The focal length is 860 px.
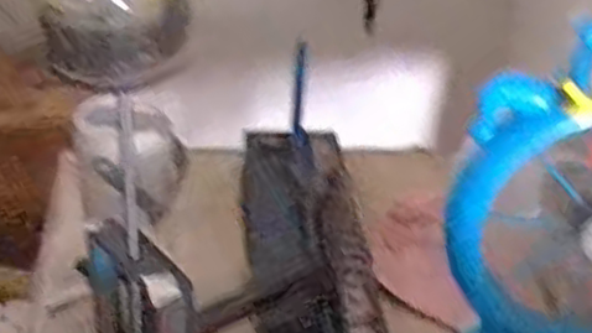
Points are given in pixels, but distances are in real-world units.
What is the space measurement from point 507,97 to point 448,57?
35.02 inches

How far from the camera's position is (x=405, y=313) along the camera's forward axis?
2.461 ft

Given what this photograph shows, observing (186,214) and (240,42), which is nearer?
(186,214)

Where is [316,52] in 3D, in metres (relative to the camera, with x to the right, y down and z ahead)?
(0.034, -0.191, 1.428)

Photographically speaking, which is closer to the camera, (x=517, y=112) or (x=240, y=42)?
(x=517, y=112)

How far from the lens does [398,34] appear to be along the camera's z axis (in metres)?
1.49

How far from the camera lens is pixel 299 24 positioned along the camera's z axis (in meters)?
1.40

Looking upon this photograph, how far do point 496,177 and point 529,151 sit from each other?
3.1 cm

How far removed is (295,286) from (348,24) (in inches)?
32.08

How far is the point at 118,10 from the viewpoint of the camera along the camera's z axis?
29.3cm

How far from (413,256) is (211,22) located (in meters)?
0.70

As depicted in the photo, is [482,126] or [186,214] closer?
[482,126]

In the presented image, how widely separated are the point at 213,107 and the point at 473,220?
946mm

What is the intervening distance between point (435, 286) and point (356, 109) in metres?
0.71

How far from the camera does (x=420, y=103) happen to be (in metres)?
1.44

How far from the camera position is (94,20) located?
0.29 meters

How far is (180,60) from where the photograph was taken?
1.46m

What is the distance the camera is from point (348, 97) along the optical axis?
1.46 meters

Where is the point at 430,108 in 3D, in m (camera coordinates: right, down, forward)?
(0.226, -0.099, 1.443)

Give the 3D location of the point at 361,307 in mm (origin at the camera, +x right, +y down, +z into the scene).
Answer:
(41, 89, 545)

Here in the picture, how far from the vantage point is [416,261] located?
841mm

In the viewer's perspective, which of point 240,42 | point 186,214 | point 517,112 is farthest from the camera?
point 240,42

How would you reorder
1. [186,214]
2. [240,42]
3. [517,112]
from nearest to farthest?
[517,112], [186,214], [240,42]
